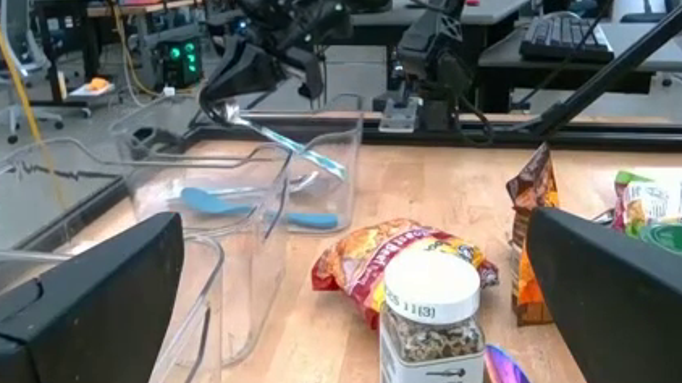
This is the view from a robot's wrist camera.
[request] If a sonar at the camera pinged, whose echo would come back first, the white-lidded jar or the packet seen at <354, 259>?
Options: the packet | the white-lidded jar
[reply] the white-lidded jar
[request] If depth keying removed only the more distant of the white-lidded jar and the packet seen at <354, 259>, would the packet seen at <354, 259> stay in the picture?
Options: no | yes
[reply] no
